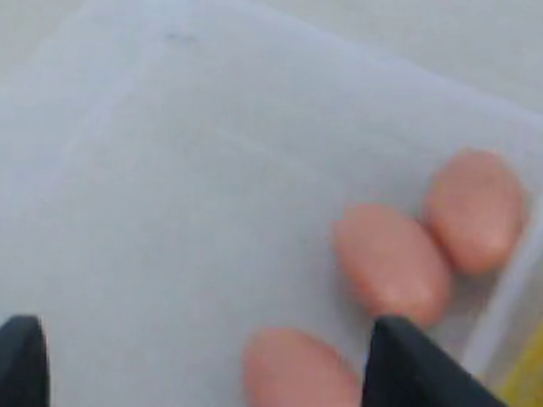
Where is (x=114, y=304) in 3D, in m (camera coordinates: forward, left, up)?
(0.373, 0.075, -0.048)

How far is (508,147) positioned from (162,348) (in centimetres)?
18.4

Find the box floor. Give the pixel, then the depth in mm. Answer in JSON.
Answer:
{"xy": [103, 209], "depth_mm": 401}

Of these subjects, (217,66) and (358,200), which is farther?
(217,66)

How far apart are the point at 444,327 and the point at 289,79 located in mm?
157

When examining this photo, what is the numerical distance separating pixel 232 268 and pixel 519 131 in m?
0.145

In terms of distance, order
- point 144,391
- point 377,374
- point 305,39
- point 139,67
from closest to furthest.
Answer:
point 377,374 → point 144,391 → point 305,39 → point 139,67

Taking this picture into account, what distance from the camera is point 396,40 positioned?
0.454 meters

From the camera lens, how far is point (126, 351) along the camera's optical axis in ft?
1.182

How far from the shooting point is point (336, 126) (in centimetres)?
42.1

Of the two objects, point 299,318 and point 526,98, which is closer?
point 299,318

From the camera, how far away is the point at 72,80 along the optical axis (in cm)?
39.8

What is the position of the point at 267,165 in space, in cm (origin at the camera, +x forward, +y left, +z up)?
(41.1, 0.2, 2.0)

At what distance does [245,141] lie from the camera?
0.420 m

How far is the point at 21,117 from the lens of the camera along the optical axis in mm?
373

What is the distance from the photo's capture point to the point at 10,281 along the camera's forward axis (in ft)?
1.253

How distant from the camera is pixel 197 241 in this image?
389mm

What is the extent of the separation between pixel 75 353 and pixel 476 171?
197 millimetres
